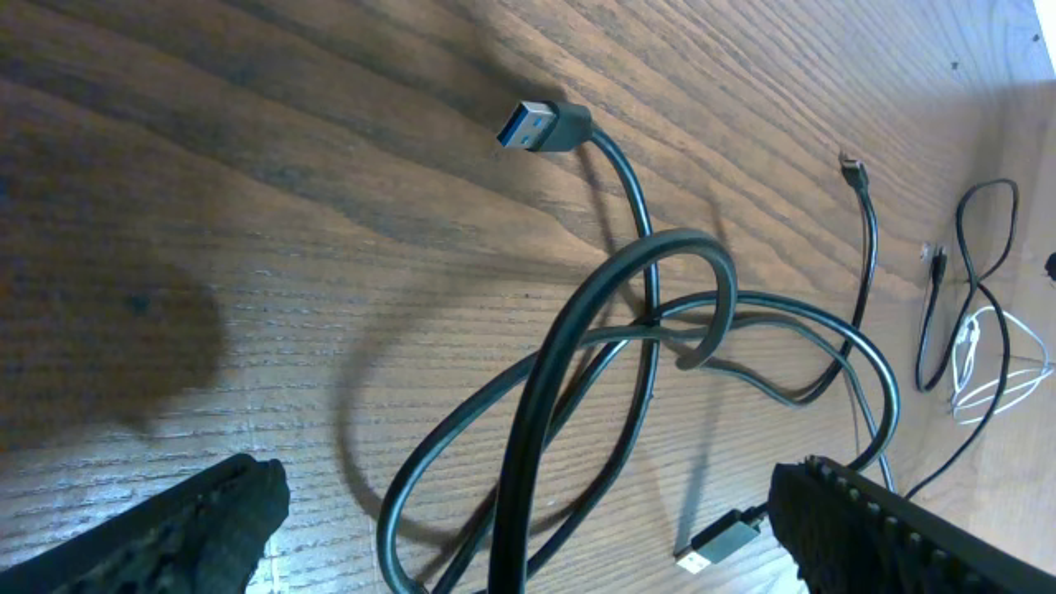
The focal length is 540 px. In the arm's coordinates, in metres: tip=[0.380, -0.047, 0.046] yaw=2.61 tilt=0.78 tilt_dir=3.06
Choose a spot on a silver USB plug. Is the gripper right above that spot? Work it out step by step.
Silver USB plug: pixel (721, 540)
Going straight down, the gripper lands at: (380, 404)
Gap right in the picture ≈ 0.150 m
Gap up in the picture ≈ -0.093 m
Picture right, in the arm's axes = (cos(yaw), sin(yaw)) = (cos(2.61), sin(2.61)) = (-0.862, 0.507)
Picture up, in the arm's axes = (-sin(yaw), cos(yaw)) = (-0.507, -0.862)
Move = gap right × picture right + gap up × picture up = 0.150 × (-0.862, 0.507) + (-0.093) × (-0.507, -0.862) = (-0.082, 0.156) m
Target = tip + move = (0.380, -0.047) + (-0.082, 0.156) = (0.298, 0.109) m
Length of the move = √((-0.082)² + 0.156²) = 0.176 m
Lined up (within 0.02 m)? 0.176 ≥ 0.02, so no
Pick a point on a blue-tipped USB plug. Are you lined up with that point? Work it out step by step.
Blue-tipped USB plug: pixel (543, 126)
Going straight down, the gripper lands at: (380, 404)
Gap right in the picture ≈ 0.046 m
Gap up in the picture ≈ 0.072 m
Picture right, in the arm's axes = (cos(yaw), sin(yaw)) = (cos(2.61), sin(2.61)) = (-0.862, 0.507)
Picture up, in the arm's axes = (-sin(yaw), cos(yaw)) = (-0.507, -0.862)
Move = gap right × picture right + gap up × picture up = 0.046 × (-0.862, 0.507) + 0.072 × (-0.507, -0.862) = (-0.076, -0.039) m
Target = tip + move = (0.380, -0.047) + (-0.076, -0.039) = (0.304, -0.086) m
Length of the move = √((-0.076)² + (-0.039)²) = 0.085 m
Lined up (within 0.02 m)? 0.085 ≥ 0.02, so no
